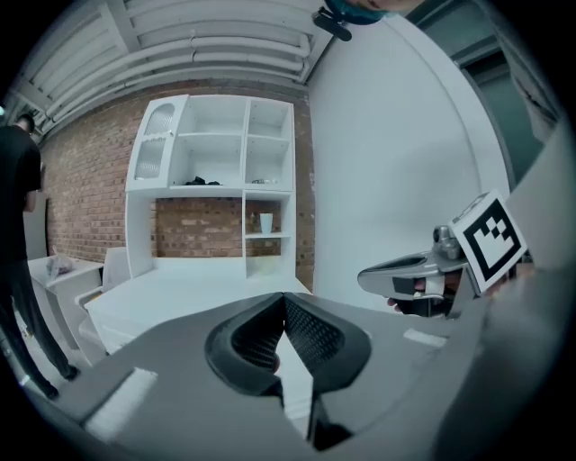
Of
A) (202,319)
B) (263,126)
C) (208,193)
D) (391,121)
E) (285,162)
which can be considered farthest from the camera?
(263,126)

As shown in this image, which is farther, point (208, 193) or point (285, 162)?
point (285, 162)

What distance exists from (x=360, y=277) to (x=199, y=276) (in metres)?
0.878

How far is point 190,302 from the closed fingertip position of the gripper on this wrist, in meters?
0.589

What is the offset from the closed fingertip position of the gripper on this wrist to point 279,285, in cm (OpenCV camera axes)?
(-4.6, 24.1, 57.1)

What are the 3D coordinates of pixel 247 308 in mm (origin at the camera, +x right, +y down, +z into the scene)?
(-26, 52, 81)

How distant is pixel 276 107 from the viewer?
75.8 centimetres

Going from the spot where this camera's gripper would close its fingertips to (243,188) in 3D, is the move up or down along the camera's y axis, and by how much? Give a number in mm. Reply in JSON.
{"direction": "up", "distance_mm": 276}

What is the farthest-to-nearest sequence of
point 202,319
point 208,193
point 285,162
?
point 285,162 > point 208,193 > point 202,319

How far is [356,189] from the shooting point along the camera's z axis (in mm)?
759

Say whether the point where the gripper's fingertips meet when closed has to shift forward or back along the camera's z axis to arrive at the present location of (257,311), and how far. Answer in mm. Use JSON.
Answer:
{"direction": "back", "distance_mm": 32}

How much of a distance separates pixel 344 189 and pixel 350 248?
0.393m

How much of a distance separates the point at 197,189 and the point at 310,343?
0.818 metres

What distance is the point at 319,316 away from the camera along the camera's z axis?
0.069 meters

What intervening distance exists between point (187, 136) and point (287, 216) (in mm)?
783

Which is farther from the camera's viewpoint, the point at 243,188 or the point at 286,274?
the point at 286,274

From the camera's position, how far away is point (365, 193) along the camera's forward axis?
69.8 centimetres

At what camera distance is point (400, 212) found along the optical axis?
20.52 inches

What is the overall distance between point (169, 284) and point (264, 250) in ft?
2.244

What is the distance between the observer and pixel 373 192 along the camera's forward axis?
653 millimetres

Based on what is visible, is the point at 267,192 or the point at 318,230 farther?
the point at 318,230

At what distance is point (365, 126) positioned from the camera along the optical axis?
2.045 feet

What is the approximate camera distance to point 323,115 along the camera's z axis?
0.964 m

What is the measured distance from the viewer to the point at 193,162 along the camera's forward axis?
0.802 metres

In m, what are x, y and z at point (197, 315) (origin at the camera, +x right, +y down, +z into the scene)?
(-0.053, 0.051, 0.065)

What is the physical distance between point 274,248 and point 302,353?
102.0cm

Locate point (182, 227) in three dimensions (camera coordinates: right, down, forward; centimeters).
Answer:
(-78.1, -2.0, 86.8)
